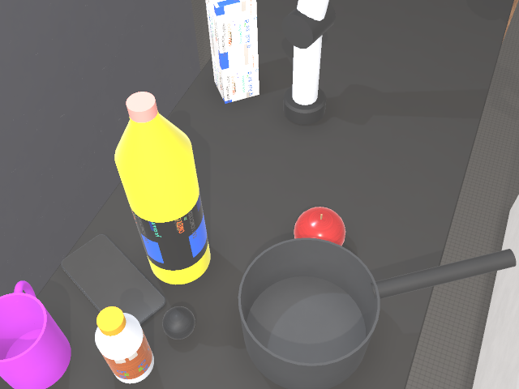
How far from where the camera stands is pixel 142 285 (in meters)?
0.81

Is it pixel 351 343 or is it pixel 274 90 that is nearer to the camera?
pixel 351 343

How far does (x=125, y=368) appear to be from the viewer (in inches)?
27.24

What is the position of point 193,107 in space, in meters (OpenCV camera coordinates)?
(-0.118, -0.155, 1.032)

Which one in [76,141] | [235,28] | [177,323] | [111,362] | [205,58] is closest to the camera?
[111,362]

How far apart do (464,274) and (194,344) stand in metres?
0.35

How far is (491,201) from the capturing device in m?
1.76

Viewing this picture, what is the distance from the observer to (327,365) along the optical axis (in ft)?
2.12

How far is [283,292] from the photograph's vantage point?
2.631ft

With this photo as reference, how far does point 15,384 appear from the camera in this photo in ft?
2.32

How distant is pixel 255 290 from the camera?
2.545ft

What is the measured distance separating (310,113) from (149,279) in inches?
15.20

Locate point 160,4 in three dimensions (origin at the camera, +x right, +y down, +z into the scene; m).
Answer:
(-0.253, -0.487, 1.483)

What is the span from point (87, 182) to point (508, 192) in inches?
49.06

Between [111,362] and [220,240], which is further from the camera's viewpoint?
[220,240]

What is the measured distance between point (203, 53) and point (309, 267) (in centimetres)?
158.4

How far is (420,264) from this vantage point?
0.83 meters

